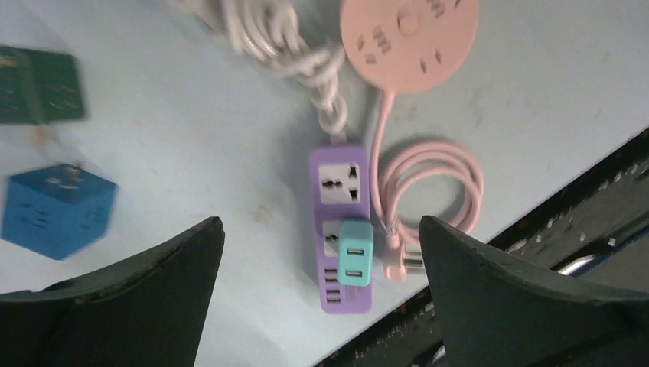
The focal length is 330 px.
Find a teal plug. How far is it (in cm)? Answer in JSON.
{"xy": [354, 242], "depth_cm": 24.1}
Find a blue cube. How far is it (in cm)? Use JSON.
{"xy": [60, 199], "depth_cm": 26.8}
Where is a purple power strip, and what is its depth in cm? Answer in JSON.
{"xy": [339, 162], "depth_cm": 27.1}
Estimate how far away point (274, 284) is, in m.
0.341
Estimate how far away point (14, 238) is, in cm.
27.9
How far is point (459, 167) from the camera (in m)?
0.291
